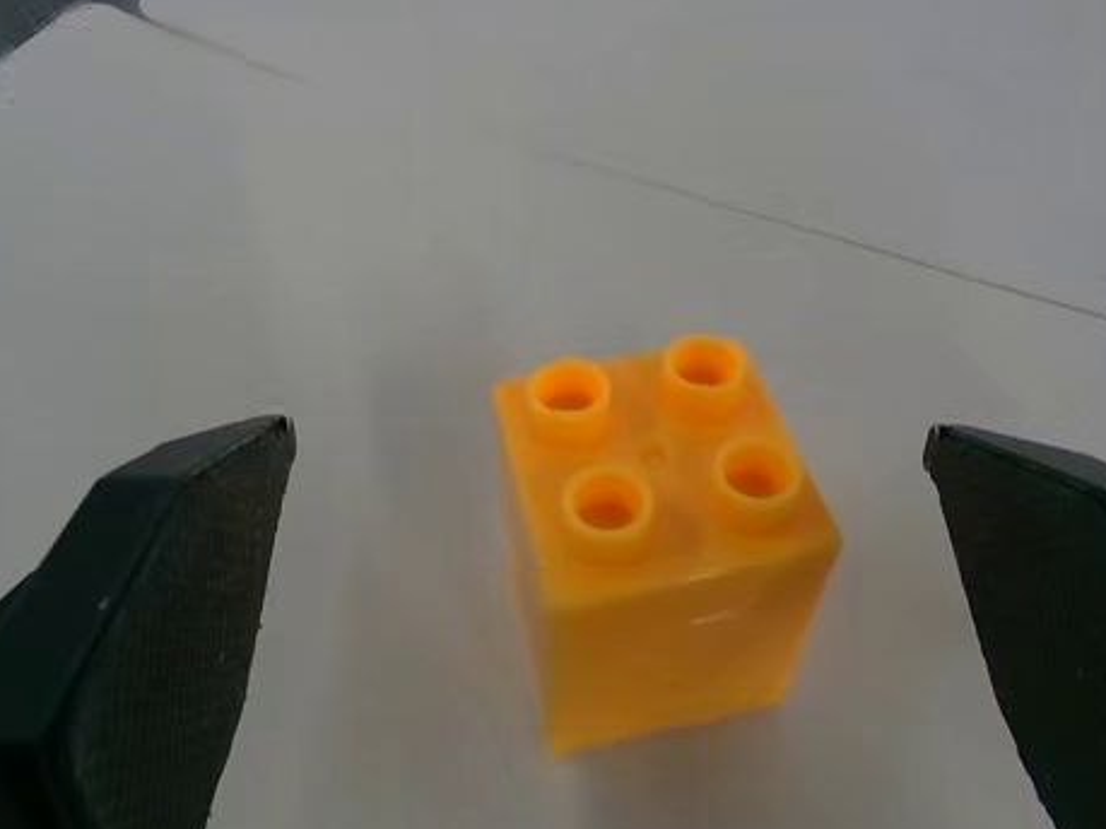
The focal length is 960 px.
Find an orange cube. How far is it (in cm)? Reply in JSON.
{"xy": [668, 536], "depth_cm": 10.6}
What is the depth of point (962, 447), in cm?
9.7
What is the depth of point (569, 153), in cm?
22.9
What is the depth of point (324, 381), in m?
0.171
